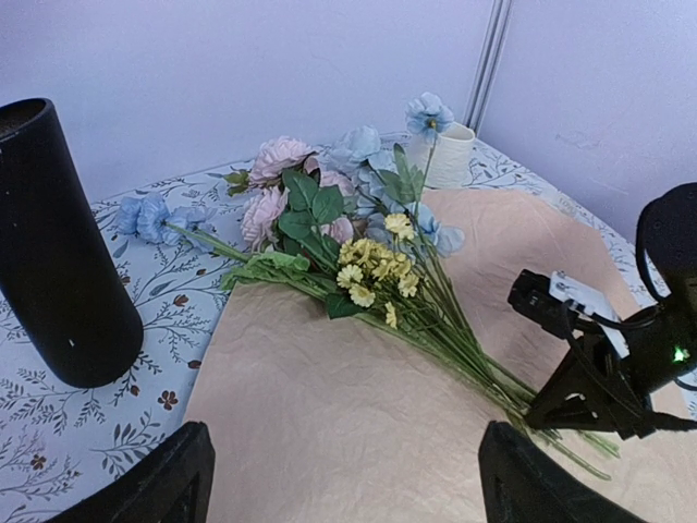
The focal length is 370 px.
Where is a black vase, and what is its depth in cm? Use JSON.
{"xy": [63, 291], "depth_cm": 18.8}
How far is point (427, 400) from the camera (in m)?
0.286
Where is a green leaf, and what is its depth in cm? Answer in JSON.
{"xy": [303, 187], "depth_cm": 35.5}
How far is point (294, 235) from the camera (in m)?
0.352
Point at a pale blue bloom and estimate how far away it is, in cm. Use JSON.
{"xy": [429, 117], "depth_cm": 42.6}
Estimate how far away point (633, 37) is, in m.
0.437
